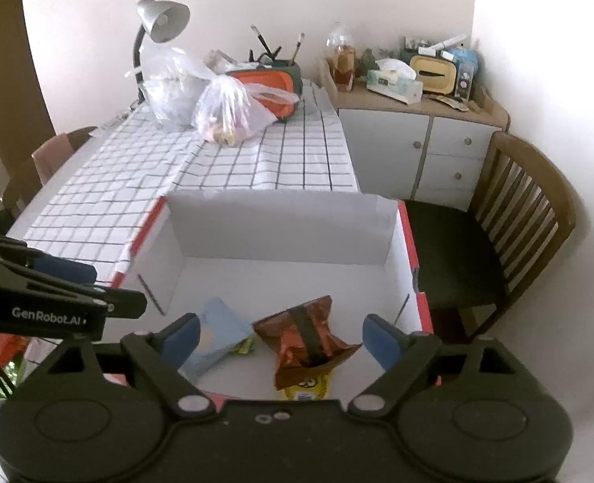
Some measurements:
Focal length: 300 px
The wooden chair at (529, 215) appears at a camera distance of 66.5cm.
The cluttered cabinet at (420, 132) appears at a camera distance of 79.5cm.
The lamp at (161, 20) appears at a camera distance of 57.1cm.
